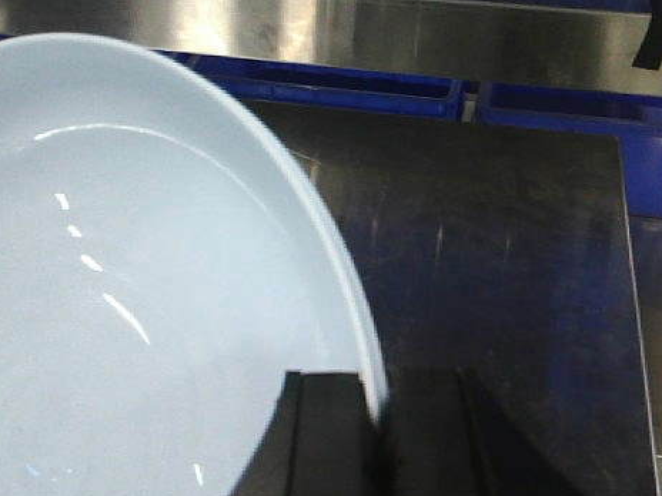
Prompt: Tell me the distance between the camera and the pale bluish-white plate at (107, 337).
Response: 0.171 m

Prompt: how far away is the point at (121, 486) from the camera in this shot
Response: 0.163 m

Prompt: Compute the depth of the point at (627, 452) in camera coordinates.
Response: 0.333 m

Prompt: Which is at less depth: the point at (12, 101) or the point at (622, 197)?
Response: the point at (12, 101)

